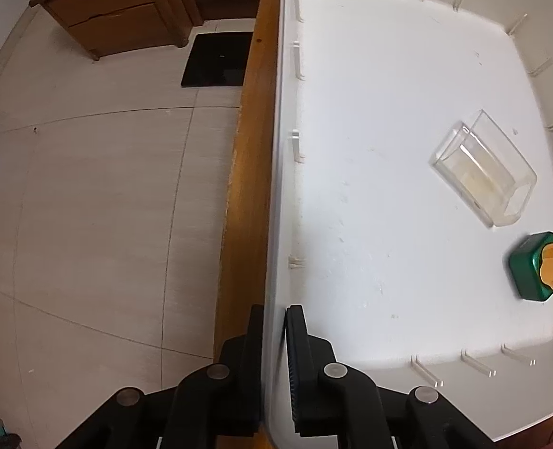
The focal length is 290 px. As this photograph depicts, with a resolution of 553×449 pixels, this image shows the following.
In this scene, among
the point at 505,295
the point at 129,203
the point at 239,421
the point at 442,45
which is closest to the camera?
the point at 239,421

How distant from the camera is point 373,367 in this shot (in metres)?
0.151

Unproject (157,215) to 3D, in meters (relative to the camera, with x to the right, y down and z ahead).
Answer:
(-0.368, -0.029, 0.849)

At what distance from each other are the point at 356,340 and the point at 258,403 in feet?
0.334

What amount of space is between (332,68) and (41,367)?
1.356 metres

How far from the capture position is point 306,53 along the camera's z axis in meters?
0.179

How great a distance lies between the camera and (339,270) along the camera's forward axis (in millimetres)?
160

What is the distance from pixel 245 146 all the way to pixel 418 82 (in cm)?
13.4

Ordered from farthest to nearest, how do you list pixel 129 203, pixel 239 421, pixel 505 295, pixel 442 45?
1. pixel 129 203
2. pixel 442 45
3. pixel 505 295
4. pixel 239 421

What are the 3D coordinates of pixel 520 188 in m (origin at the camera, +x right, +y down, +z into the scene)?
(0.184, -0.030, 0.163)

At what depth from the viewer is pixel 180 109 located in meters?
0.897

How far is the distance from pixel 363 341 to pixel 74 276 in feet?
3.362

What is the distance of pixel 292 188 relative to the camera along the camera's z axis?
0.162 metres

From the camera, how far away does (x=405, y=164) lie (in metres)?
0.168

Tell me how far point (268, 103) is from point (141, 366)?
911 mm

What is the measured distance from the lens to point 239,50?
91.9cm

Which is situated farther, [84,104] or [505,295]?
[84,104]

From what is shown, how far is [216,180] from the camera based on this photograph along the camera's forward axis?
2.806 ft

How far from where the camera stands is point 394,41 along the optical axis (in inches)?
7.13

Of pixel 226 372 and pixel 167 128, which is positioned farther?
pixel 167 128

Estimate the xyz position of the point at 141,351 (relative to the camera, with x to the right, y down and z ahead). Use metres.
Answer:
(-0.428, 0.398, 0.792)

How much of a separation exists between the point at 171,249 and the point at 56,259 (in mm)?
498
